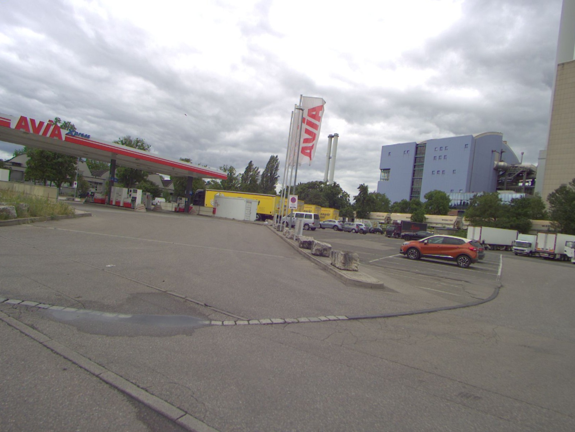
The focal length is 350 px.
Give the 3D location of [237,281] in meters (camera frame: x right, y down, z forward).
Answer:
(-1.08, 1.36, 7.58)

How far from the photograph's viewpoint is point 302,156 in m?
26.3

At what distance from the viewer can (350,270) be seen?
34.8 ft

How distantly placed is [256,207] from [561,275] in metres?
30.1

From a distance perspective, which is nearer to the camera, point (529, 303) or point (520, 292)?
point (529, 303)

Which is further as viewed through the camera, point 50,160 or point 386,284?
point 50,160

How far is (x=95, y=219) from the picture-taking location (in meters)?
17.8

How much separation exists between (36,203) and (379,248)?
20.8 metres

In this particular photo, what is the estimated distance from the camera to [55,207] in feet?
50.6

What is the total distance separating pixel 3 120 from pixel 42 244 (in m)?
20.2

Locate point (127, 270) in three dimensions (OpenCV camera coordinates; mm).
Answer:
(-3334, 1093, 7286)

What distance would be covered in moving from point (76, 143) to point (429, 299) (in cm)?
2871

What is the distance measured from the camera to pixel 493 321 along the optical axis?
671 cm

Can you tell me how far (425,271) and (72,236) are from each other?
14100 mm

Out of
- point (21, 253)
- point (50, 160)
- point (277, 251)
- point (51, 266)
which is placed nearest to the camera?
point (51, 266)

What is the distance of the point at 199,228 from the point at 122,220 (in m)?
4.45

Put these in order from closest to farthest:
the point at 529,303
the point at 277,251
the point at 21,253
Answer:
the point at 21,253 < the point at 529,303 < the point at 277,251

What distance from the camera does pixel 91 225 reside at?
48.3 ft

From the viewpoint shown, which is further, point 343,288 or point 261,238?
point 261,238

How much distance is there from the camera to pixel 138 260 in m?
8.59

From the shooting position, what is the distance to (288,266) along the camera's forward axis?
10664mm

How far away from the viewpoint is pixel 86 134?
92.4 ft

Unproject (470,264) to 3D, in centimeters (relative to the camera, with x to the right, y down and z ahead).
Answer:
(964, 247, 1889)
